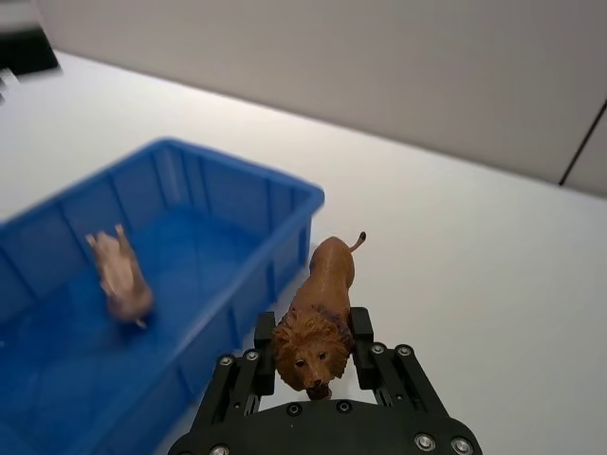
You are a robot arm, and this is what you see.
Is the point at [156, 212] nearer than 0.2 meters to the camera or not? no
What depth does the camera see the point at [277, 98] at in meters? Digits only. 0.572
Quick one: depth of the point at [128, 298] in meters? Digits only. 0.262
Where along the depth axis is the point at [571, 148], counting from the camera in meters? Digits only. 0.415
